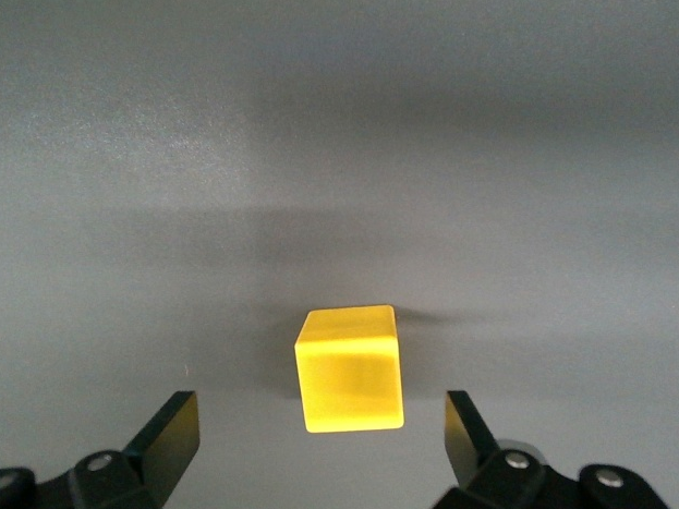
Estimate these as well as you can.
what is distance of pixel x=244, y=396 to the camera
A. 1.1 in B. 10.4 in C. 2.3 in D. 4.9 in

B. 10.4 in

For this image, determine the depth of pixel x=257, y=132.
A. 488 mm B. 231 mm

B. 231 mm

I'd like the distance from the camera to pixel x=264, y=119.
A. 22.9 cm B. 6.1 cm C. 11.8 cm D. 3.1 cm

A. 22.9 cm

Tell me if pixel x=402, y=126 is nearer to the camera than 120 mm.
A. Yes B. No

B. No

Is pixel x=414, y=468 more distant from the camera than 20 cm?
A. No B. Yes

B. Yes

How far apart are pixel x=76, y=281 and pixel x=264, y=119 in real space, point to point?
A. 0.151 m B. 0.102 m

A. 0.151 m

